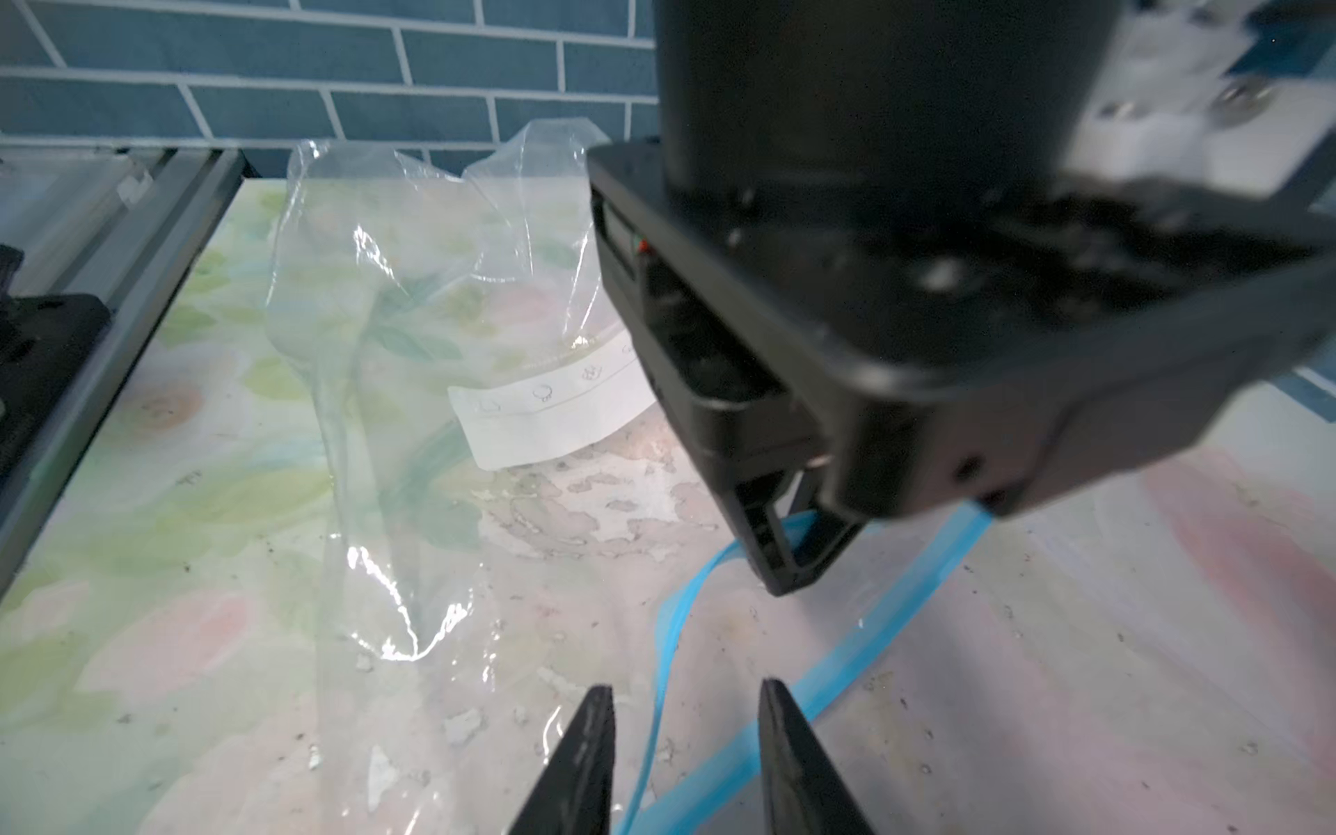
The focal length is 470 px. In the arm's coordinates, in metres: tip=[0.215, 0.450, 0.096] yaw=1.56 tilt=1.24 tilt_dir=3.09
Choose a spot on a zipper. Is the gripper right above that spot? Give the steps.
Zipper: at (893, 611)
Spot straight below the gripper: (644, 789)
Gap right in the picture ≈ 0.102 m
Gap up in the picture ≈ 0.061 m
Picture right, in the arm's axes = (cos(yaw), sin(yaw)) = (cos(1.56), sin(1.56)) = (0.011, 1.000)
Picture up, in the arm's axes = (-sin(yaw), cos(yaw)) = (-1.000, 0.011)
Move = gap right × picture right + gap up × picture up = 0.102 × (0.011, 1.000) + 0.061 × (-1.000, 0.011) = (-0.060, 0.103) m
New position = tip + move = (0.215, 0.450) + (-0.060, 0.103) = (0.155, 0.553) m
Distance to move = √((-0.060)² + 0.103²) = 0.119 m
Lined up (within 0.02 m)? 0.119 ≥ 0.02, so no
